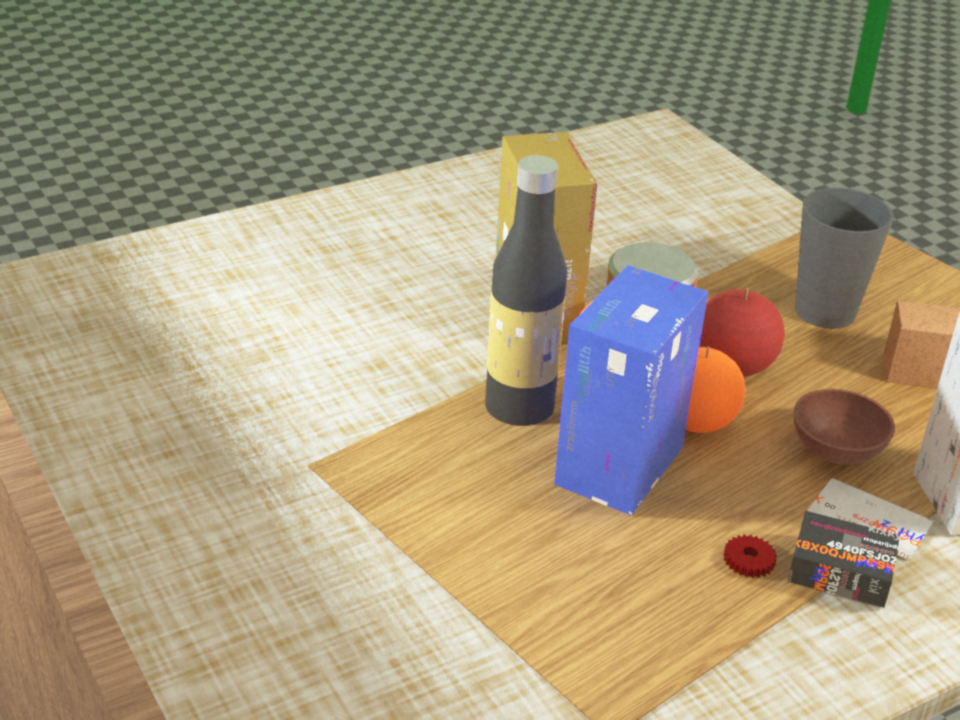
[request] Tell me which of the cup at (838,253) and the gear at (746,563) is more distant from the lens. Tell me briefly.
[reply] The farther one is the cup.
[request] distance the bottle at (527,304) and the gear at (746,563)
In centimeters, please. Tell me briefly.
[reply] It's about 26.1 centimeters.
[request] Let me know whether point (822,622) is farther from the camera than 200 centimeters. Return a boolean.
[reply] False
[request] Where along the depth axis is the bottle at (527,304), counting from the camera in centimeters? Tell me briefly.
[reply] The bottle at (527,304) sits about 114.0 centimeters away.
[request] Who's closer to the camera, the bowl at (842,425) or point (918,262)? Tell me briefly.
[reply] Looks like the bowl at (842,425).
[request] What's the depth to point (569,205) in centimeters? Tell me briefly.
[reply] It's 122.4 centimeters away.
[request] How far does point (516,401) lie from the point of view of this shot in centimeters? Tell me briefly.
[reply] It's about 119.7 centimeters away.
